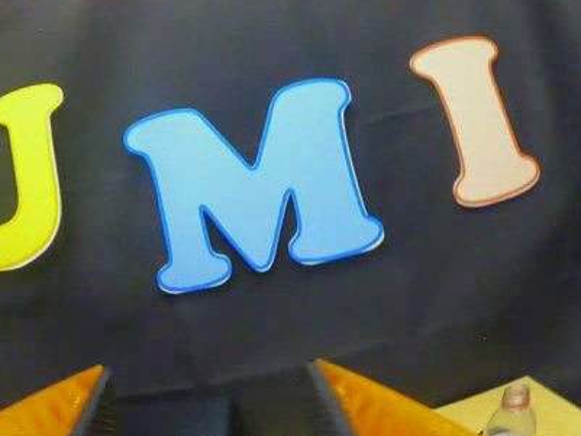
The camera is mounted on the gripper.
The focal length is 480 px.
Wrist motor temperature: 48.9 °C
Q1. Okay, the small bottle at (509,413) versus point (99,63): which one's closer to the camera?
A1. The small bottle at (509,413)

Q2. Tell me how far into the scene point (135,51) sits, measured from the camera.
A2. 633 mm

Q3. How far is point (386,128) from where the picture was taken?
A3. 682 mm

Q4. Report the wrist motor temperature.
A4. 48.9 °C

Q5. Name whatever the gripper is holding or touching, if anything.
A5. Nothing.

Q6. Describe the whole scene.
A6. Large, colourful cut-out letters are set against a dark, cloth-like backdrop: a yellow one partly cut off at the left, a blue M in the middle and a pale peach I with an orange outline at the right. Two orange gripper fingers reach in from the bottom edge. In the bottom right corner, the top of a clear bottle with a reddish cap stands in front of a pale yellow surface.

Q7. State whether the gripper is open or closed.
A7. The gripper is open.

